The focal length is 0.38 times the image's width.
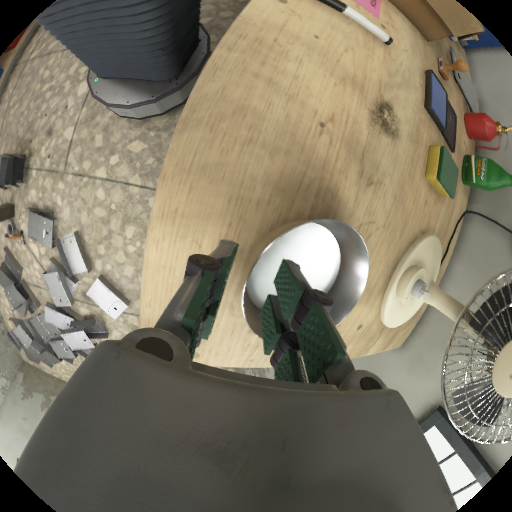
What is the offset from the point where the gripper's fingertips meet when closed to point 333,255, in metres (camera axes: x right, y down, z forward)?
(0.094, -0.025, 0.088)

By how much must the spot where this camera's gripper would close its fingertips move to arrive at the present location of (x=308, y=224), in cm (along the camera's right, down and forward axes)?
(5.7, -5.6, 6.2)

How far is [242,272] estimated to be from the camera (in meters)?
0.196

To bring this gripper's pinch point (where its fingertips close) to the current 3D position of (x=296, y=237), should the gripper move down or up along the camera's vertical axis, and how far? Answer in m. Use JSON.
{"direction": "up", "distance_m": 0.043}

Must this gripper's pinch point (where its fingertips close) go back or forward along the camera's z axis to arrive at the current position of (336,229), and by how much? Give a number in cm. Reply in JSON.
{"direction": "forward", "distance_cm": 5.4}

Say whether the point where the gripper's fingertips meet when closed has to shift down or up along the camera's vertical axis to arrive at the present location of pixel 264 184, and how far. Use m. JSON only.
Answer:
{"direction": "up", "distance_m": 0.089}

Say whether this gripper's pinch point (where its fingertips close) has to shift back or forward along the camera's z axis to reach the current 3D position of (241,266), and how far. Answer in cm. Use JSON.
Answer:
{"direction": "forward", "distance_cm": 6.7}

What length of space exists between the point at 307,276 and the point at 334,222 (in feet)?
0.261

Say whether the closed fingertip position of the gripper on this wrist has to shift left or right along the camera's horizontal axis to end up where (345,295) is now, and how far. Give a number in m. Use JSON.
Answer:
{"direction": "right", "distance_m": 0.109}

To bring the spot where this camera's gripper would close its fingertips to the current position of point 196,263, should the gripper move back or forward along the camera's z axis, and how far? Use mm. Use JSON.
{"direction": "back", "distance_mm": 47}

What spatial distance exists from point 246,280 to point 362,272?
0.425 ft

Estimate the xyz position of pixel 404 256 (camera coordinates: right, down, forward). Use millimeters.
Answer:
(243, 1, 256)

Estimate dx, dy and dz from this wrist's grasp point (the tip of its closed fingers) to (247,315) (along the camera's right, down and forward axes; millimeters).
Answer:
(-4, 29, 44)

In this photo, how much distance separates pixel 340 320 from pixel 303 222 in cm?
13.0

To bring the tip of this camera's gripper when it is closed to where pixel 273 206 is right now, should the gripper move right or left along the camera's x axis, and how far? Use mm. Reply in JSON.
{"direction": "right", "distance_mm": 20}

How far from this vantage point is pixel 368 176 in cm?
19.1

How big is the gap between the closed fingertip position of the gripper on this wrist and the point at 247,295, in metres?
0.069

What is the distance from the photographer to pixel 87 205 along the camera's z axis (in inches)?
31.70

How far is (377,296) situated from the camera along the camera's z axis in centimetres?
27.9

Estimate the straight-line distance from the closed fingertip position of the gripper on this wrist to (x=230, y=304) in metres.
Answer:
0.089
